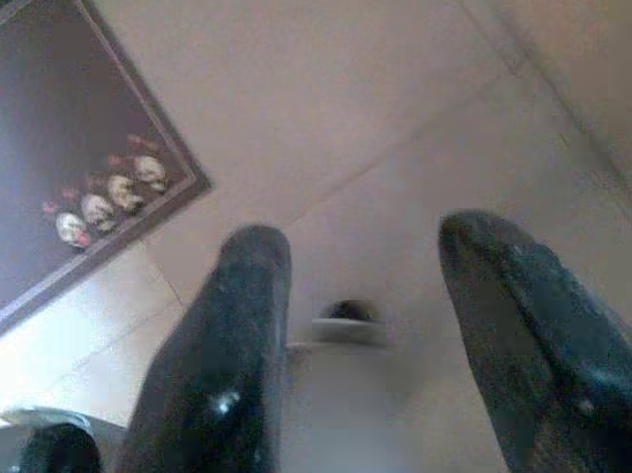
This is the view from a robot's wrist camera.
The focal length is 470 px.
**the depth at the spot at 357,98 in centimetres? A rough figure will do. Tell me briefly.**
The distance from the camera to the spot at 357,98 is 66 cm.

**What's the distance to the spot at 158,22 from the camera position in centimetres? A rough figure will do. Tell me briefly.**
Relative to the camera, the spot at 158,22 sits at a depth of 70 cm.

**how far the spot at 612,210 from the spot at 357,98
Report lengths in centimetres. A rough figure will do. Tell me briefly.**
Going straight from the spot at 612,210 to the spot at 357,98 covers 37 cm.

